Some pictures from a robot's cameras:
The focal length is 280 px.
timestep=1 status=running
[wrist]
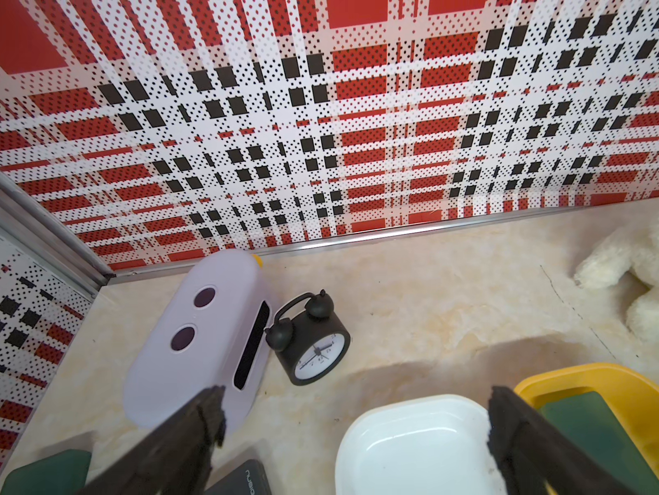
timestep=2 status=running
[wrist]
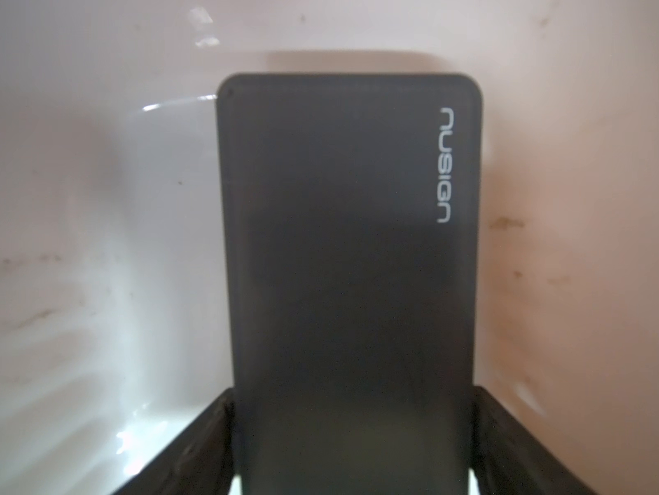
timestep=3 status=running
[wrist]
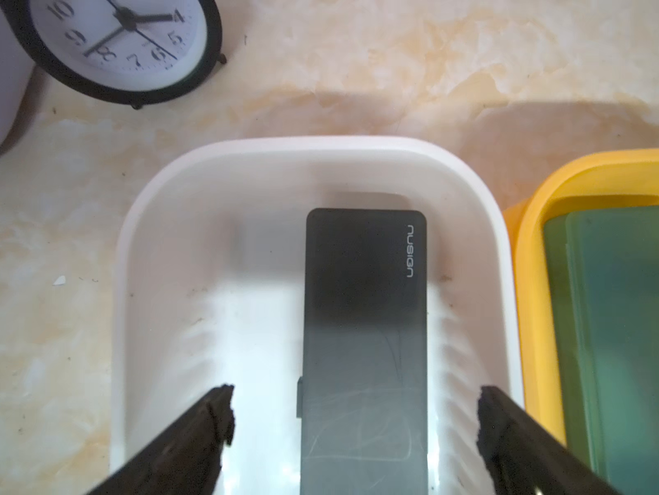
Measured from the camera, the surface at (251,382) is 175 mm away.
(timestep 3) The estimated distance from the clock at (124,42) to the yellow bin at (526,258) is 220 mm.
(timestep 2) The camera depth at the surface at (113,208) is 95 mm.
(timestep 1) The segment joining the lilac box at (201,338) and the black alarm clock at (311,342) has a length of 117 mm.
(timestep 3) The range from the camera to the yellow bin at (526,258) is 112 mm.
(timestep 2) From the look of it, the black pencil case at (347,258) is 74 mm from the camera.
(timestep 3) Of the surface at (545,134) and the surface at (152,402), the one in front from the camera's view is the surface at (152,402).
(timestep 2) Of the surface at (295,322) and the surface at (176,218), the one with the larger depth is the surface at (176,218).
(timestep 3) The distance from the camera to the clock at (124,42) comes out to 153 mm.
